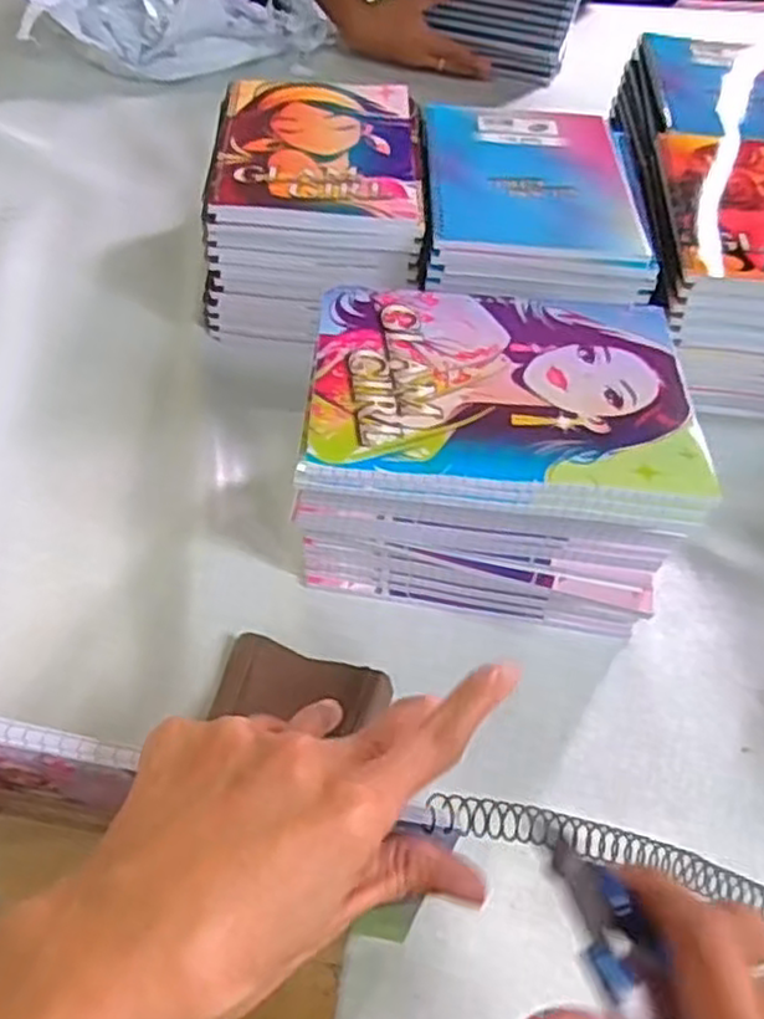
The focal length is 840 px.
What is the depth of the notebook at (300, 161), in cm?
64.2
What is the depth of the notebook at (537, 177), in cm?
63.4
